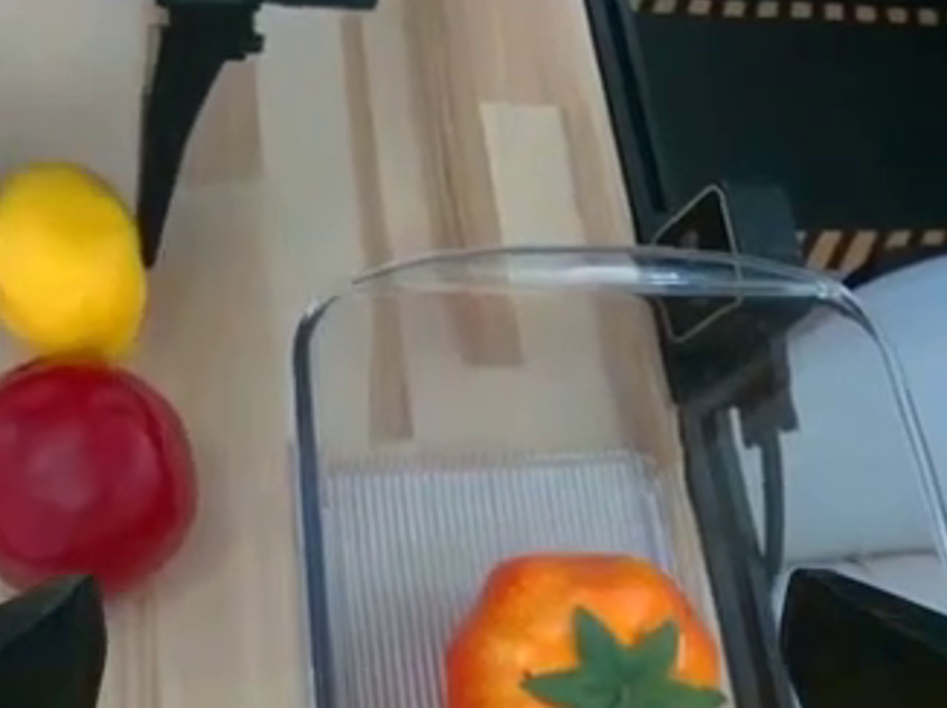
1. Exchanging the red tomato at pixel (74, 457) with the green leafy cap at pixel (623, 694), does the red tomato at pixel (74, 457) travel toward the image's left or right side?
right
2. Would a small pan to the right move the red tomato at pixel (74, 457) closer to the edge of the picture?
yes
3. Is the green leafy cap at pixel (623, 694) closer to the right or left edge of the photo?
right
